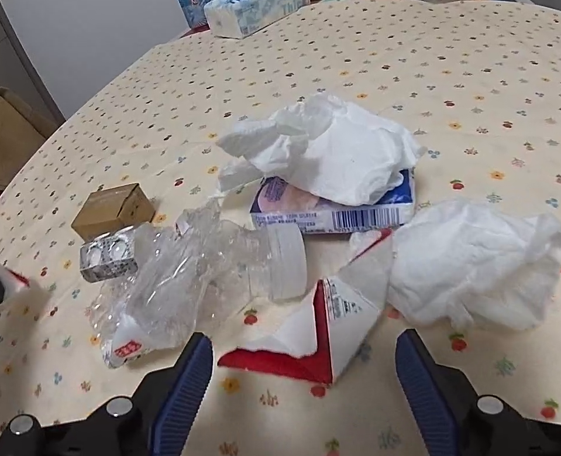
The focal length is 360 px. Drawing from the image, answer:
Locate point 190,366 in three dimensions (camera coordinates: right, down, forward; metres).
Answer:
(-0.026, 0.039, 0.094)

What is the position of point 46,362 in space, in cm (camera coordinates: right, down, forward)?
(-14.2, 7.8, 17.2)

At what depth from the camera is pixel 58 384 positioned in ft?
0.52

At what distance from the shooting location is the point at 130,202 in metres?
0.21

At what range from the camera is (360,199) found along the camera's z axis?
0.447ft

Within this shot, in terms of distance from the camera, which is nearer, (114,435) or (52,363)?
(114,435)

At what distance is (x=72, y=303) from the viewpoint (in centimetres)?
19.9

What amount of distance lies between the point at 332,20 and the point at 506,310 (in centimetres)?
43.3

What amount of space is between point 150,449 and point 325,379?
79 mm

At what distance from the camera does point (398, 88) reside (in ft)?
0.83

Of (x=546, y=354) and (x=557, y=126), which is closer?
(x=546, y=354)

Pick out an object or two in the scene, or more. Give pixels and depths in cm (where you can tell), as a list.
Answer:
- crushed clear plastic bottle [208,268]
- foil blister pack [108,259]: 17.0 cm
- small brown cardboard box [114,209]: 20.4 cm
- tissue pack [255,2]: 43.5 cm

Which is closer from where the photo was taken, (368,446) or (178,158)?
(368,446)

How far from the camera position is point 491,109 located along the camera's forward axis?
21.0 centimetres

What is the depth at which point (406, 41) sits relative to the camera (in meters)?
0.32

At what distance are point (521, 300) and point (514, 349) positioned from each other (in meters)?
0.02

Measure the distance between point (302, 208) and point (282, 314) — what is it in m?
0.05

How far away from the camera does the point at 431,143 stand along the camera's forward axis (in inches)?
7.92
